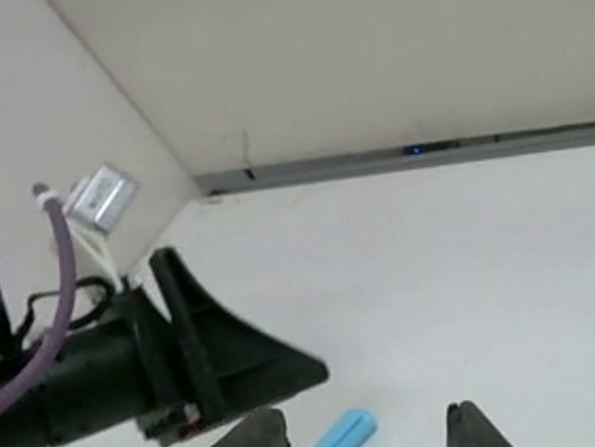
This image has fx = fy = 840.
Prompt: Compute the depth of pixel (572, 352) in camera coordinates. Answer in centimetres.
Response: around 53.6 centimetres

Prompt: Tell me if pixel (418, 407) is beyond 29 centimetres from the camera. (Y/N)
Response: Y

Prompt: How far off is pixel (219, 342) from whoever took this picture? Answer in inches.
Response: around 17.8 inches

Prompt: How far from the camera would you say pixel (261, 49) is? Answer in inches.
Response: around 34.2 inches

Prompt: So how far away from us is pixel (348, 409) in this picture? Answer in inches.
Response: around 24.1 inches

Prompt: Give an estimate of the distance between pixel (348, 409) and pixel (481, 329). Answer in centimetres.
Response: around 11.5 centimetres

